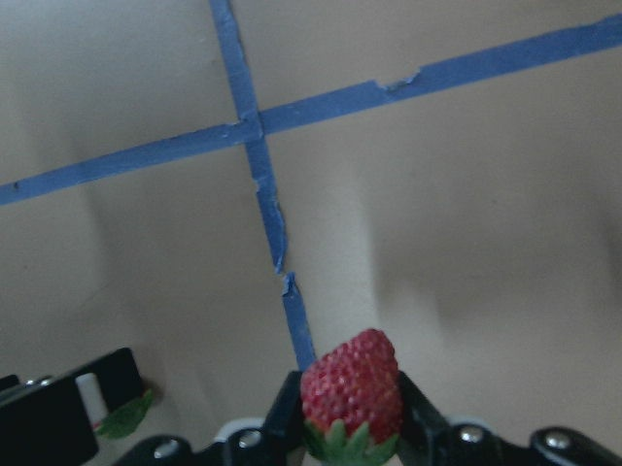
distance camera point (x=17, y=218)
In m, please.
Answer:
I'd estimate 0.237 m.
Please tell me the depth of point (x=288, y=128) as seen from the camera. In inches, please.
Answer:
7.2 in from the camera.
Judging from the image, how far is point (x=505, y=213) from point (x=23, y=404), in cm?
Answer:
I get 17.8 cm.
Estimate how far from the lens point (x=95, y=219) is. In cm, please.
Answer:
Somewhere near 22.2 cm.
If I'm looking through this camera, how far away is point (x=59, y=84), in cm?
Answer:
Estimated at 21.1 cm.
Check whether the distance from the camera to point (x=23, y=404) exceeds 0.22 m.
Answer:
nope
